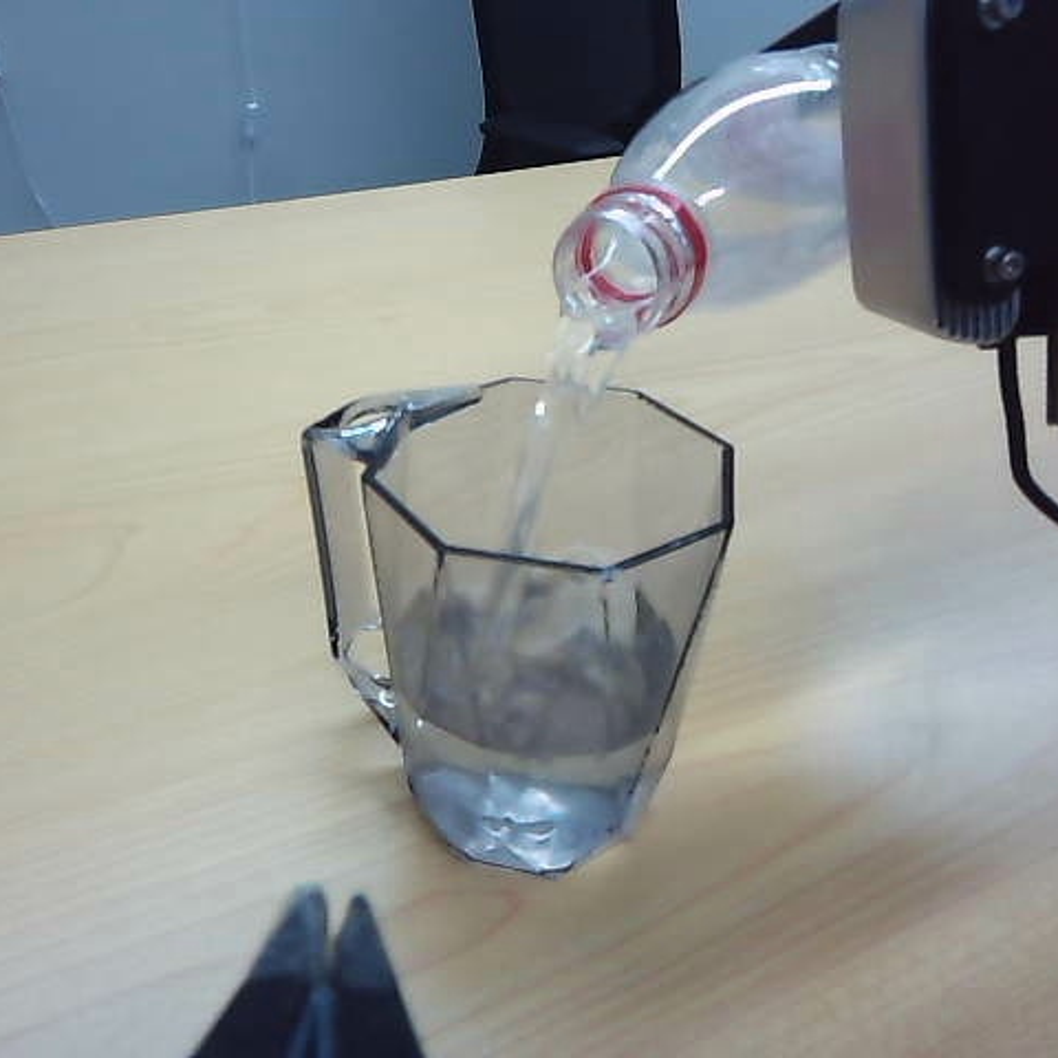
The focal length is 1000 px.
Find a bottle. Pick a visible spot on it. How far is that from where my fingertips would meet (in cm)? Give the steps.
Where the fingertips would meet: at (332, 932), depth ≈ 9.5 cm
Bottle: at (717, 210), depth ≈ 22.2 cm
Ahead = object depth - fingertip depth = 22.2 - 9.5 = 12.7 cm
Right of the fingertips ≈ 7.3 cm
Down from the fingertips ≈ -10.9 cm
Straight-line distance = sqrt(ahead^2 + right^2 + down^2) = sqrt(12.7^2 + 7.3^2 + (-10.9)^2) = 18.3 cm
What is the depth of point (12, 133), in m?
1.67
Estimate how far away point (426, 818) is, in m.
0.27
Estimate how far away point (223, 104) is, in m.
1.78
